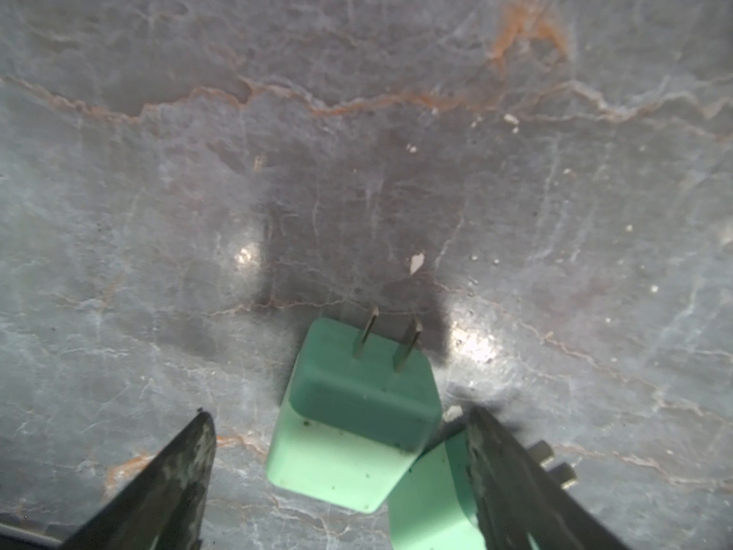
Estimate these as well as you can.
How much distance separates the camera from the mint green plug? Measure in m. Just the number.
0.088
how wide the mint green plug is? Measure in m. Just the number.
0.041
